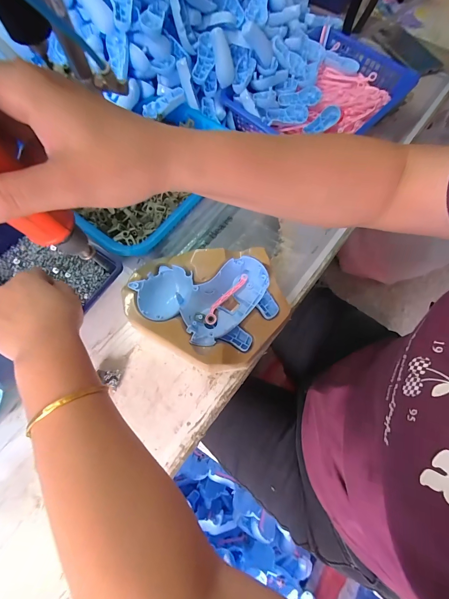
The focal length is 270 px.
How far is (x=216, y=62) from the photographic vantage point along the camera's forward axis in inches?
16.19

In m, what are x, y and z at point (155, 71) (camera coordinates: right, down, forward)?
(-0.105, -0.348, 0.414)

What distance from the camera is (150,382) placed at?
1.121ft

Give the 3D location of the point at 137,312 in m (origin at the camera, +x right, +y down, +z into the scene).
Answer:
(-0.101, 0.015, 0.316)

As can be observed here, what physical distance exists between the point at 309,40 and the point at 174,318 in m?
0.533

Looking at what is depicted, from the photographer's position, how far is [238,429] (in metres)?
0.418

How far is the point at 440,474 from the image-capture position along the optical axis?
158 mm

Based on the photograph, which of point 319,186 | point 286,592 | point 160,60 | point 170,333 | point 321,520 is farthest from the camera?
point 286,592

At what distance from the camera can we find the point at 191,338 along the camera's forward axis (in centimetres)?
30.7

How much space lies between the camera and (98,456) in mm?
178

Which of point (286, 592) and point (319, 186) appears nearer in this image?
point (319, 186)

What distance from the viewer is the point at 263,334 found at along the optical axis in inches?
13.05

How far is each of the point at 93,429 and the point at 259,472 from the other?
1.009ft

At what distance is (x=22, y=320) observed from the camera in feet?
0.753

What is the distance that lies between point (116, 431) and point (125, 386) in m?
0.144

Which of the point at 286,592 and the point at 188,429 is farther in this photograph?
the point at 286,592

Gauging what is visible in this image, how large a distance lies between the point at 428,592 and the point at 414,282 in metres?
1.260

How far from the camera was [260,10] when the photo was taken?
40.9 centimetres

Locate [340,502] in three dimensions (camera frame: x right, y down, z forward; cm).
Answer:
(13.6, 23.8, 31.9)

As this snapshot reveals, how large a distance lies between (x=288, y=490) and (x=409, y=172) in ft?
1.384

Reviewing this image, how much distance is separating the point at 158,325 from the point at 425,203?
0.931 feet

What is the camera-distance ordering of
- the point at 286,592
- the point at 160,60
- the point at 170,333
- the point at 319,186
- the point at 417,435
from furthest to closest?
the point at 286,592
the point at 160,60
the point at 170,333
the point at 319,186
the point at 417,435
